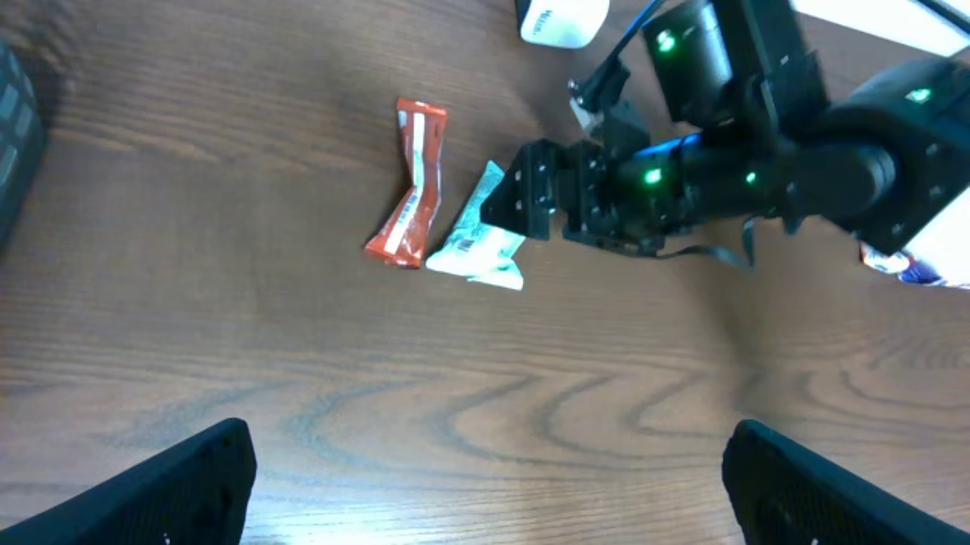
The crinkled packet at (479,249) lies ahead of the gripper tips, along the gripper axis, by thirteen inches.
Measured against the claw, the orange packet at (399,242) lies left.
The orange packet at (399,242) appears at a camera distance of seventeen inches.
